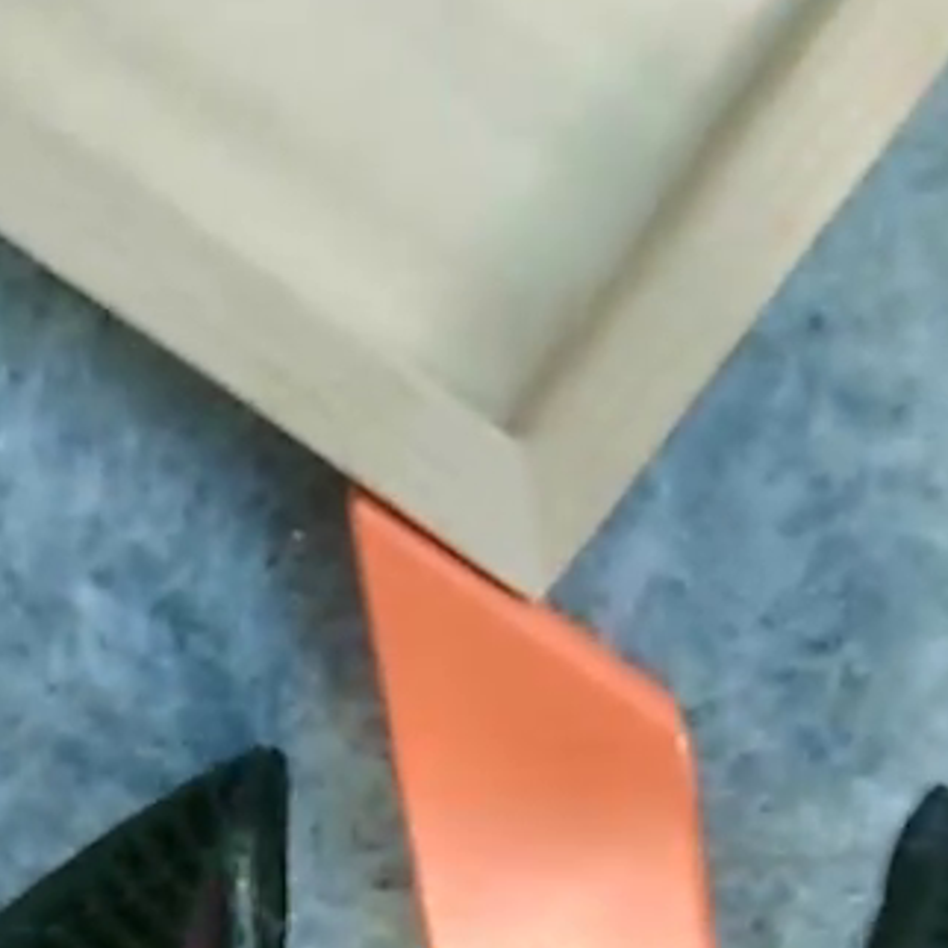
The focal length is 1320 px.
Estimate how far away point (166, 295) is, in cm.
10.0
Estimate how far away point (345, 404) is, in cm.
10.3
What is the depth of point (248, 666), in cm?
11.6
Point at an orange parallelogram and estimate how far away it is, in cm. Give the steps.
Location: (552, 843)
Endpoints: (416, 869), (697, 819)
Size in pixels = sqrt((697 - 416)**2 + (869 - 819)**2) = 285 px
Physical size ~ 2.4 cm
Distance = focal length * physical size / size in pixels = 1320 * 2.4 / 285 = 11.1 cm
